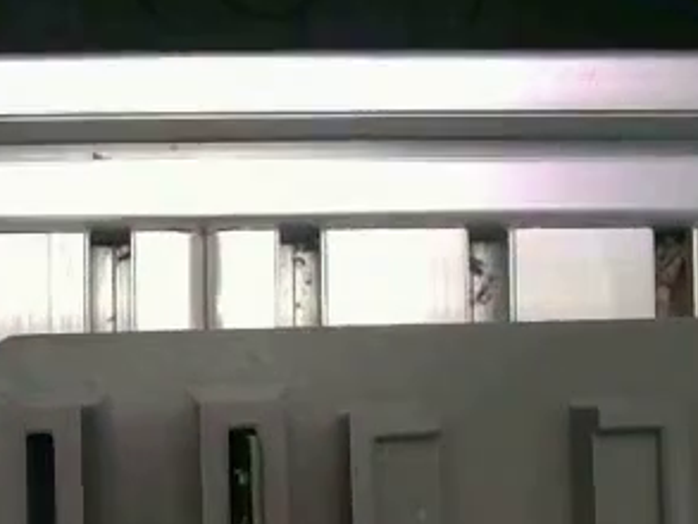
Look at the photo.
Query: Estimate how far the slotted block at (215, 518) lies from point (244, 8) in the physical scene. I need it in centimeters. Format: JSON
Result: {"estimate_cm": 97.0}
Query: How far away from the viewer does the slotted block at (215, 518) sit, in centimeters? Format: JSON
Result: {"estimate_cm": 16.6}
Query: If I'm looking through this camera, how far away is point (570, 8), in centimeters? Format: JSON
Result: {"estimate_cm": 114.1}
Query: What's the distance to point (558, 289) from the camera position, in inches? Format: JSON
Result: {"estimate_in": 8.2}
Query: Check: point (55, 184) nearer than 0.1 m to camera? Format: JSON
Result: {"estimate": false}
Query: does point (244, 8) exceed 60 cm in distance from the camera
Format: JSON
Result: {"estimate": true}
